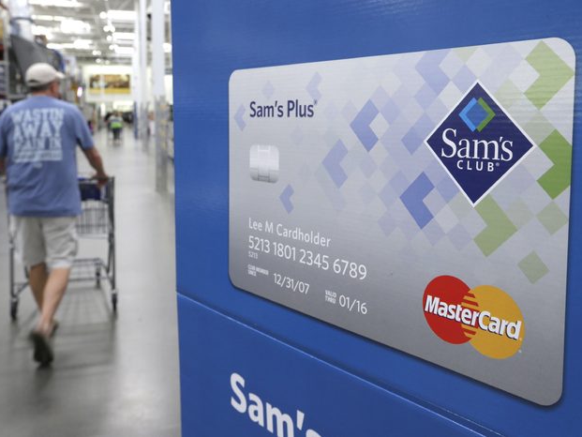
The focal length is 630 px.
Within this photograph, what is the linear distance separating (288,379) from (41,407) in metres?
2.61

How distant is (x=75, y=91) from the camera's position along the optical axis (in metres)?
27.4

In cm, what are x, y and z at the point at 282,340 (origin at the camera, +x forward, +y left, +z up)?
(137, 2, -27)

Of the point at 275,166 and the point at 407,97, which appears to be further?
the point at 275,166

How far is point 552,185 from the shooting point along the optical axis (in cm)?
85

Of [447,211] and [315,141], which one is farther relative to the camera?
[315,141]

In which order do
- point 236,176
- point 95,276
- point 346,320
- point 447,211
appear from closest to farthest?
point 447,211
point 346,320
point 236,176
point 95,276

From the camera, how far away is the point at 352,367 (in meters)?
1.21

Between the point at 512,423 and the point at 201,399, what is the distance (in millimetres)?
937

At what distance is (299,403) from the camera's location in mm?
1349

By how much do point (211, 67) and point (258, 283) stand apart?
510mm

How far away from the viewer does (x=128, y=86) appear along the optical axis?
4889 centimetres

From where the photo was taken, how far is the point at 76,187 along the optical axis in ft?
13.6

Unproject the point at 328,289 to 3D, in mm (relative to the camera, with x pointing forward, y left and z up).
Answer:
(1227, -73, -138)

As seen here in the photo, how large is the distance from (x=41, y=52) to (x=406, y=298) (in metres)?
17.5

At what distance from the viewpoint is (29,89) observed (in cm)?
407

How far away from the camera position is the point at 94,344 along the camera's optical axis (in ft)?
14.7

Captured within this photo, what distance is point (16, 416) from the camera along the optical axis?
3.38m

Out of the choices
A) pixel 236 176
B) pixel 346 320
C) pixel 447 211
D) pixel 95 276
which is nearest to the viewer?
pixel 447 211

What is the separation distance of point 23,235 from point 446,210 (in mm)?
3740

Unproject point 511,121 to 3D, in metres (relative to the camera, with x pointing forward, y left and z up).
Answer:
(0.88, -0.31, 0.14)

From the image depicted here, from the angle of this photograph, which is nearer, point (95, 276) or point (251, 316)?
point (251, 316)

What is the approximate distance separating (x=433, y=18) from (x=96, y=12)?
1320 inches
